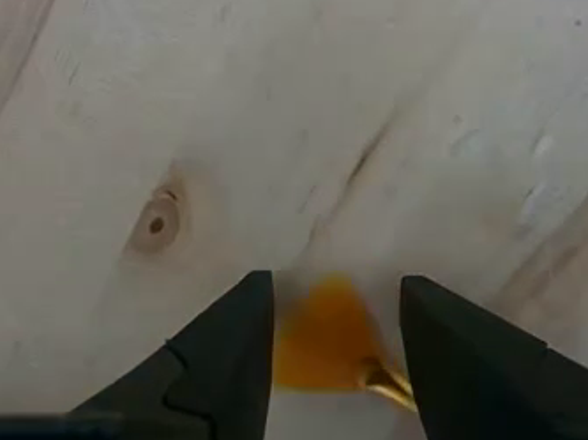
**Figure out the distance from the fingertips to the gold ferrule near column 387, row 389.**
22 mm

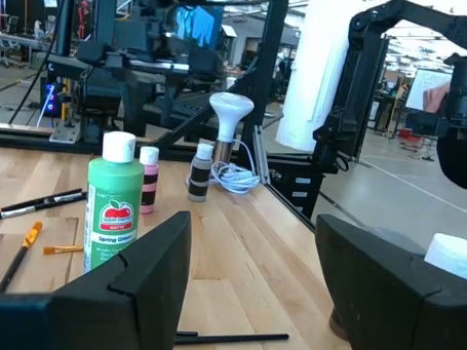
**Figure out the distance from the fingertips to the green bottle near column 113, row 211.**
219 mm

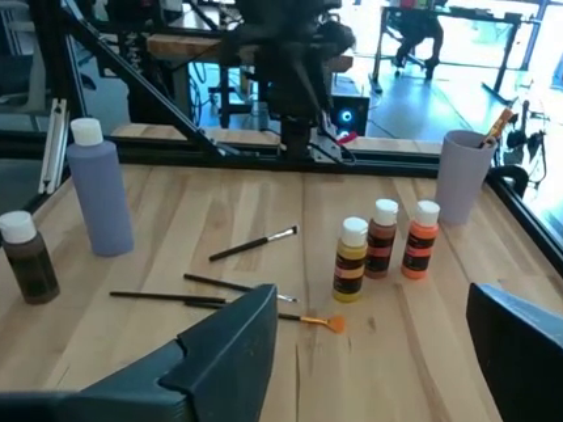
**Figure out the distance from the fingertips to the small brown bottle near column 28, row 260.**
447 mm

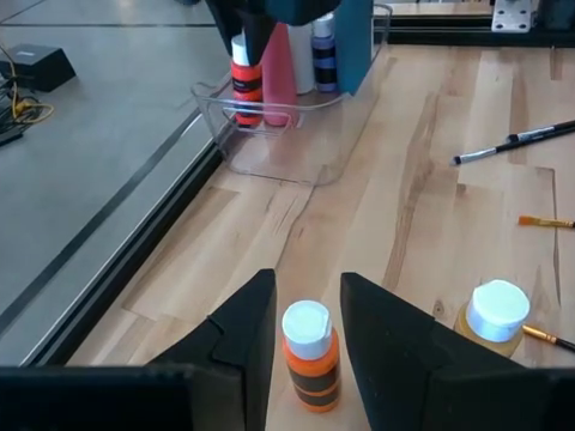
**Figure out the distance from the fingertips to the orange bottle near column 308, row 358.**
124 mm

